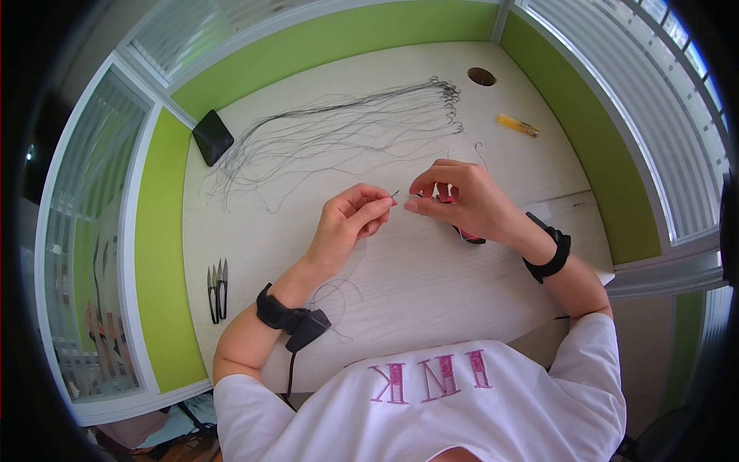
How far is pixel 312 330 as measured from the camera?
267mm

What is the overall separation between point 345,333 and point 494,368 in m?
0.20

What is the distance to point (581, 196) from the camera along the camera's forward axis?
31.4cm

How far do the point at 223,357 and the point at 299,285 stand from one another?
0.17m

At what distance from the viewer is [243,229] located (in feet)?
1.14

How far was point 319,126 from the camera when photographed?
1.236 ft

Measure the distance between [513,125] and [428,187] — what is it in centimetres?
23.9

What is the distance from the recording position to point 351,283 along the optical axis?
0.32m

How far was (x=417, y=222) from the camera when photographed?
32.1cm

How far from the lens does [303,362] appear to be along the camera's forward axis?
290 millimetres

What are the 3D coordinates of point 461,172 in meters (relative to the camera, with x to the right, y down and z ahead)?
(0.079, -0.053, 0.217)

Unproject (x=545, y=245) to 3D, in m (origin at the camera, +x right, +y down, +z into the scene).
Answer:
(0.173, 0.020, 0.203)

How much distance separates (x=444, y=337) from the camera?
28.8cm

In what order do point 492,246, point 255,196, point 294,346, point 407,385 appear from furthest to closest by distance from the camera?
1. point 255,196
2. point 492,246
3. point 294,346
4. point 407,385

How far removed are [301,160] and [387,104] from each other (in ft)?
0.59

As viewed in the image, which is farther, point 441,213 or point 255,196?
point 255,196

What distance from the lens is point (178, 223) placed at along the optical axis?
13.72 inches

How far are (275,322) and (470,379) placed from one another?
0.23 m

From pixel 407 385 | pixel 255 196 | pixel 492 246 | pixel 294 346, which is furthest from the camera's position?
pixel 255 196

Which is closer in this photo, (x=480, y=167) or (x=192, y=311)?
(x=480, y=167)

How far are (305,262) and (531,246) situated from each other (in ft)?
0.80

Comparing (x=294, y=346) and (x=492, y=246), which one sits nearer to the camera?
(x=294, y=346)

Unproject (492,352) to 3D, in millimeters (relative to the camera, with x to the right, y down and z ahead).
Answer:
(125, 141, 216)
